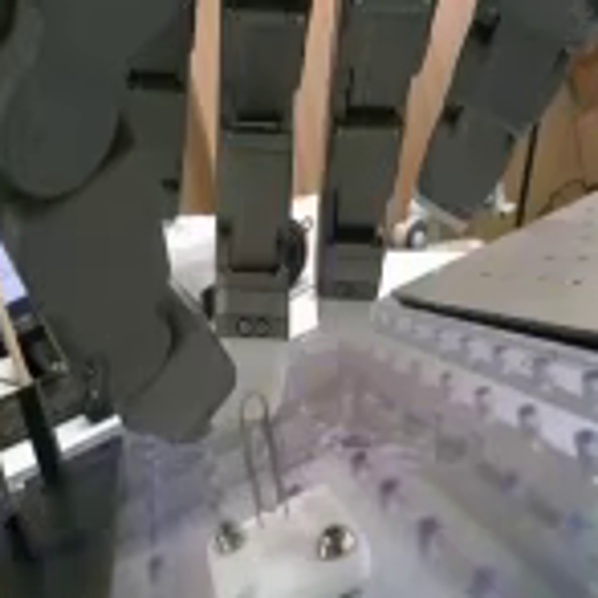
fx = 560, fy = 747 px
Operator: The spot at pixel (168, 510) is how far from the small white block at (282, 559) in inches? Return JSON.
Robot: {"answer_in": 3.3}
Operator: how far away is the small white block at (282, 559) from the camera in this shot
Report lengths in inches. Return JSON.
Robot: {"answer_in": 5.7}
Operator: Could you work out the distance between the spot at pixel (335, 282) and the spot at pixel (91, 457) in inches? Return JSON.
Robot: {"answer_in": 7.2}
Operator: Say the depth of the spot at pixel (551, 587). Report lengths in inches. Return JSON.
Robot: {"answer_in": 4.7}
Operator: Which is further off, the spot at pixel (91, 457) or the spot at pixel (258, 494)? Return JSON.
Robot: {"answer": "spot at pixel (91, 457)"}
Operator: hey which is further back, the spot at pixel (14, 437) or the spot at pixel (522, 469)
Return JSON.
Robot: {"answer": "spot at pixel (14, 437)"}
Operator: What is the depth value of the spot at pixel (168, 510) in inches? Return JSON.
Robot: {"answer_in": 8.4}
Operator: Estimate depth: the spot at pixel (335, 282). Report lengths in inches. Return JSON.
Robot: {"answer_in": 6.6}
